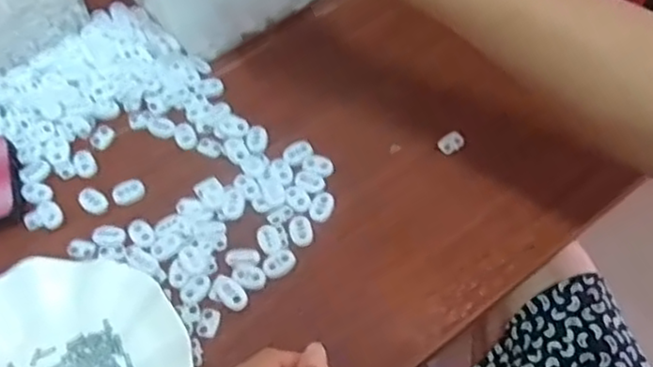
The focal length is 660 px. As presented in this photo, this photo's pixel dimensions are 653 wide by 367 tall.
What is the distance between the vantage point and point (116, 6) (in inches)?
23.59

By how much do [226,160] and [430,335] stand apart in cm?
19.9

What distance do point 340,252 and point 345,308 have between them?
3.9 centimetres

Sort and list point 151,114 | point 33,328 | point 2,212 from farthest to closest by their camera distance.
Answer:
point 151,114 → point 2,212 → point 33,328

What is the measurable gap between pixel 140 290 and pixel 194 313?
3.7 cm

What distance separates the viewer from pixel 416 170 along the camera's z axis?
48.5 cm

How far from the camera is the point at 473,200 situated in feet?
1.54

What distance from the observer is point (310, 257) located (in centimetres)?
45.0

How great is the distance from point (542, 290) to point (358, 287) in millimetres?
186

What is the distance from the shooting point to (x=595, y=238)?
0.94 metres

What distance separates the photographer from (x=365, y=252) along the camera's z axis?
0.45 metres

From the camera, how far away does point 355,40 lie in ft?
1.83

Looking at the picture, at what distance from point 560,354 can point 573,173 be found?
14.9 centimetres

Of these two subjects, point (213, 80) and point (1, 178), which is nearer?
point (1, 178)

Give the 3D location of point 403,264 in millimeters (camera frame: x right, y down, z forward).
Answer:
(53, 56, 449)

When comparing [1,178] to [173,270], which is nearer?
[173,270]

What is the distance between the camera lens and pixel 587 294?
52.6 centimetres

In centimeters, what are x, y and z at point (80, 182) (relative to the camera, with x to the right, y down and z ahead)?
(-18.1, 0.0, 50.0)

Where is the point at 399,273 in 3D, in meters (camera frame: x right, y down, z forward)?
(0.050, 0.062, 0.446)

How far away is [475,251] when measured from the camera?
44.8 centimetres

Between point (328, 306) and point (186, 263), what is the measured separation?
0.324 ft

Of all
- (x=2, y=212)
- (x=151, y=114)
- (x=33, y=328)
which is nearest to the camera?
(x=33, y=328)
